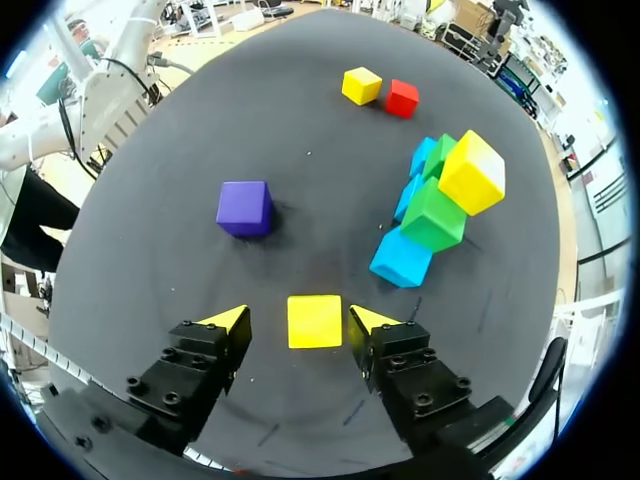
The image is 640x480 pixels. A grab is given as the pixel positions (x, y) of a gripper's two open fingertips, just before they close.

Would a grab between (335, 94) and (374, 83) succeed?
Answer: Yes

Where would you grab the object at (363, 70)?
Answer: [[332, 83], [378, 105]]

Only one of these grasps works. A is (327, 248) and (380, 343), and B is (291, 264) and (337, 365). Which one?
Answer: B

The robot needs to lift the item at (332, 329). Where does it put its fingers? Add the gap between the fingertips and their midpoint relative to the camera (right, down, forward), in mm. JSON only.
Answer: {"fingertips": [[274, 317], [351, 315]], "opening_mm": 50, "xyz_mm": [4, 55, 130]}

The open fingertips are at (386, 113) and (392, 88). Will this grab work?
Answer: Yes

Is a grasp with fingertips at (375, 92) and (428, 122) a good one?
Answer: No

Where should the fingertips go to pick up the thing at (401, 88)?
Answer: [[384, 115], [420, 102]]

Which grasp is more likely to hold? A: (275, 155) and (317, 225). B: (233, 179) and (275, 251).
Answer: B

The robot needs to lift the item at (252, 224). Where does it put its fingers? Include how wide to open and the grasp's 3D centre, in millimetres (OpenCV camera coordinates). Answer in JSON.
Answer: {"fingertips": [[216, 214], [285, 214]], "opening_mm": 53, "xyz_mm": [-41, -14, 149]}

